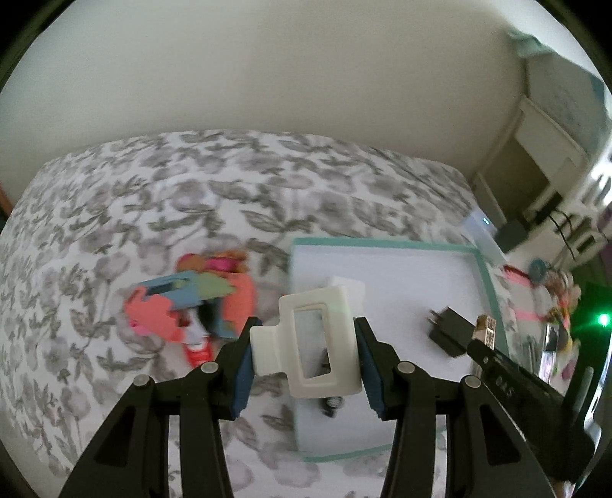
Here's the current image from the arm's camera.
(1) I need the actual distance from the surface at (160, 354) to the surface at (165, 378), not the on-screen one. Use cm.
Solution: 2.7 cm.
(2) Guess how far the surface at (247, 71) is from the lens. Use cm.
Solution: 33.1 cm.
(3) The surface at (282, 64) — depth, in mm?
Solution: 324 mm.
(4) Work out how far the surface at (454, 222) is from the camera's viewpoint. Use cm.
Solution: 35.8 cm.
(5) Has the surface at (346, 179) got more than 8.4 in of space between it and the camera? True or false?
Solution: True.
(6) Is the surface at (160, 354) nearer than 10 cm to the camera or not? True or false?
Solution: False.
